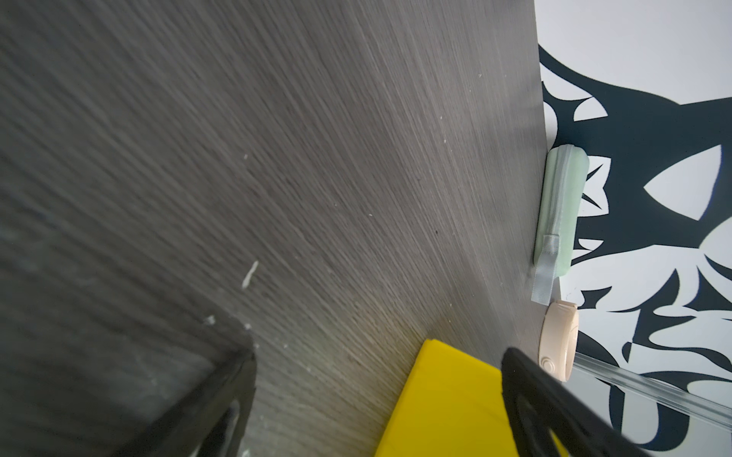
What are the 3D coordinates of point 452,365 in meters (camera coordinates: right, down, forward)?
(0.051, 0.087, 0.164)

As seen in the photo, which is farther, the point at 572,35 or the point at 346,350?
the point at 572,35

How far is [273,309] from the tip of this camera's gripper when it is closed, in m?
0.04

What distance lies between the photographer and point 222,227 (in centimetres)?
8.7

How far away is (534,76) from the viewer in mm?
310

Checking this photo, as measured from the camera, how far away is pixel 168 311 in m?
0.08

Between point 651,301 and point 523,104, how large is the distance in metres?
0.52

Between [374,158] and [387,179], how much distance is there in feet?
0.05

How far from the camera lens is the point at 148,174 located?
0.07m

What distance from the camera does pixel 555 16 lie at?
0.30 metres

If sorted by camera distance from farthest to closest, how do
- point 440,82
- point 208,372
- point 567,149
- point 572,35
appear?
point 567,149, point 572,35, point 440,82, point 208,372

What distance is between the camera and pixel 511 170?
0.924 feet

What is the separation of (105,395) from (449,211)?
0.19 meters

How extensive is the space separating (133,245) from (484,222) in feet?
0.80

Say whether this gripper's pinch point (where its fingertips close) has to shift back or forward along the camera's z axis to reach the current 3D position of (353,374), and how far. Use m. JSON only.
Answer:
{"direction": "forward", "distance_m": 0.043}

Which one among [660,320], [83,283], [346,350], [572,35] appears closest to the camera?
[83,283]

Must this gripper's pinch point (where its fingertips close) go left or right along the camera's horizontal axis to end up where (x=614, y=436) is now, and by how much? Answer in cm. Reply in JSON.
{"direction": "right", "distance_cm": 5.6}

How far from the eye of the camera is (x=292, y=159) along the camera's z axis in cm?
10.3

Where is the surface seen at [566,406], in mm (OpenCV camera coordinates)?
(50, 45, 66)

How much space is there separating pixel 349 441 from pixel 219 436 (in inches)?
3.42

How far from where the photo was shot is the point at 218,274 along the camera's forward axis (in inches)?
3.43

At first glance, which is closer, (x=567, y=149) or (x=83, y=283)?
(x=83, y=283)

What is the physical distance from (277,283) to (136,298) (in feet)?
0.14

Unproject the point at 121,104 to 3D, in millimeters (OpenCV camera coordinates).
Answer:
(-66, -29, 68)

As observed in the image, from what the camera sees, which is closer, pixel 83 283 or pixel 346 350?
pixel 83 283

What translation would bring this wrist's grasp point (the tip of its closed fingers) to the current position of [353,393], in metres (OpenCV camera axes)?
(-0.010, 0.037, 0.044)

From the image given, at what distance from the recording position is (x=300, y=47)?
10.1 cm
